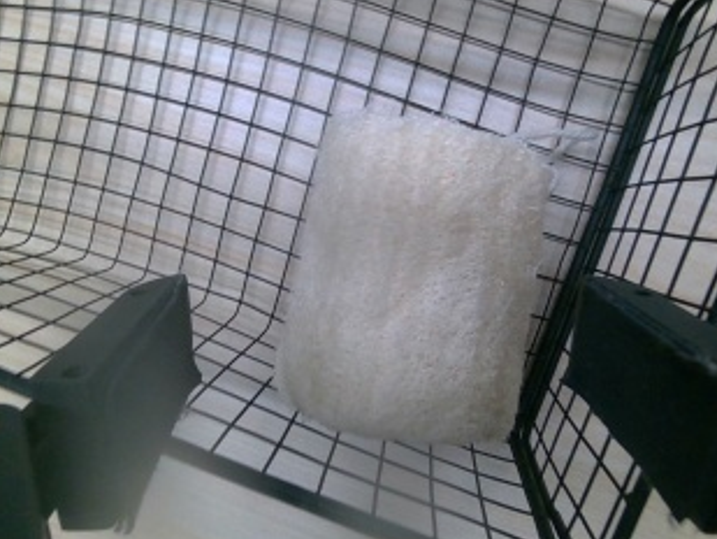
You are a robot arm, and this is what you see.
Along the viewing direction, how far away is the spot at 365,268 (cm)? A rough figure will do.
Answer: approximately 12 centimeters
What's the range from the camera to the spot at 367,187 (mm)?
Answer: approximately 117 millimeters
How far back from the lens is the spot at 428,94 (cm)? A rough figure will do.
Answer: approximately 17 centimeters
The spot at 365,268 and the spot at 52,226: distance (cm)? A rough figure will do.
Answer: approximately 15 centimeters
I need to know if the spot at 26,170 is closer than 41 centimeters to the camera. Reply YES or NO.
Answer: YES
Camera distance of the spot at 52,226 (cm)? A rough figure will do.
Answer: approximately 20 centimeters
